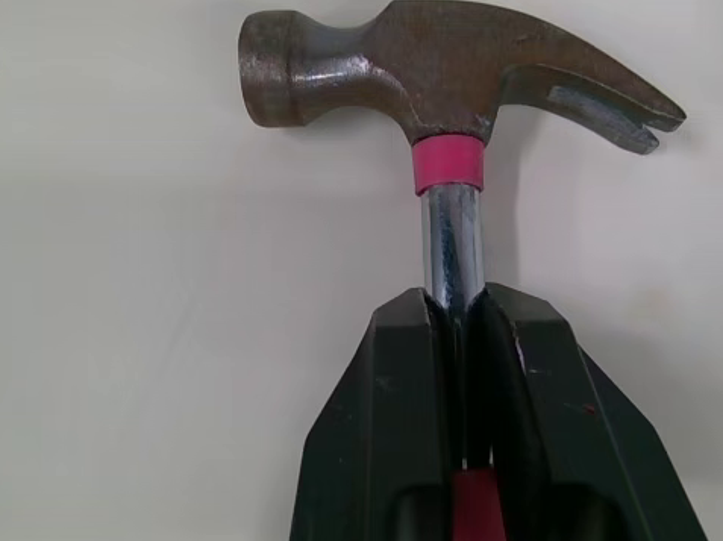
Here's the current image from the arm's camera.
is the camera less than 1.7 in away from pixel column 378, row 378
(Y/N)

N.

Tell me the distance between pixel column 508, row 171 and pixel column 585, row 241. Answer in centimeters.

1.9 cm.

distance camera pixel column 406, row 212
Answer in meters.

0.109 m.

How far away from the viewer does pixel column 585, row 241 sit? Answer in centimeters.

10.4 cm.

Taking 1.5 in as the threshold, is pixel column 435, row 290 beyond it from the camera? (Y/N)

Y.

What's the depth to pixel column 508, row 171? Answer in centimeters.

10.8 cm.

